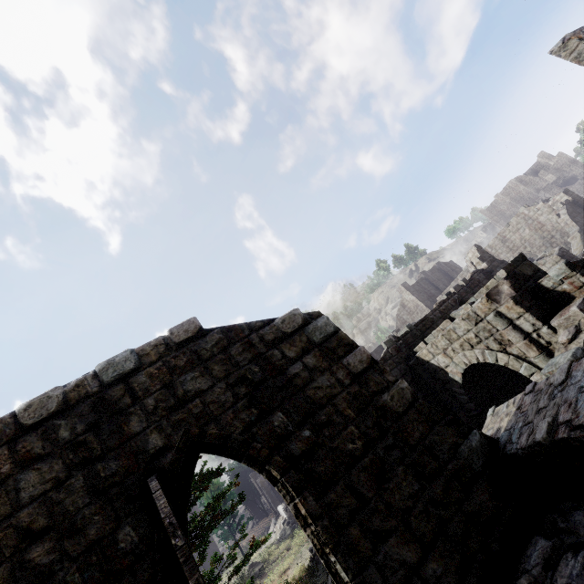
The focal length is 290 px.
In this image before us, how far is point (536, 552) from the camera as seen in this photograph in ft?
13.0

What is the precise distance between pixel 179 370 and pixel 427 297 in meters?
43.7

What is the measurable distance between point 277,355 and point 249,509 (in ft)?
146

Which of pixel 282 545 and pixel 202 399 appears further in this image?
pixel 282 545

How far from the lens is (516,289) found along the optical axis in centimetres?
834

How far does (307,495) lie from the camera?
14.2ft

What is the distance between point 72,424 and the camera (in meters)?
4.51

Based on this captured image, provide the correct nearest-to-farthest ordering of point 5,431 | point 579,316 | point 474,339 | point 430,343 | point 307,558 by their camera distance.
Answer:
point 5,431 → point 579,316 → point 474,339 → point 430,343 → point 307,558

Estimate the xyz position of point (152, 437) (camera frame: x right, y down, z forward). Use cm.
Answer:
(-216, 226, 453)

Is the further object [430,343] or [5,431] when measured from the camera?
[430,343]

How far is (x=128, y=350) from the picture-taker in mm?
5215

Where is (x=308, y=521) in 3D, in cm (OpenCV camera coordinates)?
(24, 333, 423)

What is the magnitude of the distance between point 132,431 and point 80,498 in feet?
3.15

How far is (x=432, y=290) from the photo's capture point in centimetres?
4397

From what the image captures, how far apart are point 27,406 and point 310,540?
4.75m

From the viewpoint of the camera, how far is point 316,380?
5.37 meters

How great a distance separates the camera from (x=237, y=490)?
37.0m

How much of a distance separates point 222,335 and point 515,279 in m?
8.50

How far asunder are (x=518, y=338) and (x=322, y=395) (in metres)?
6.58

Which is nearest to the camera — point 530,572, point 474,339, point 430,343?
point 530,572

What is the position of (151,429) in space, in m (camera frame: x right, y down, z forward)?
(-2.22, 2.16, 4.59)

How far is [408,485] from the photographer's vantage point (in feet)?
15.0

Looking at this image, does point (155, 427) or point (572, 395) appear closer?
point (572, 395)
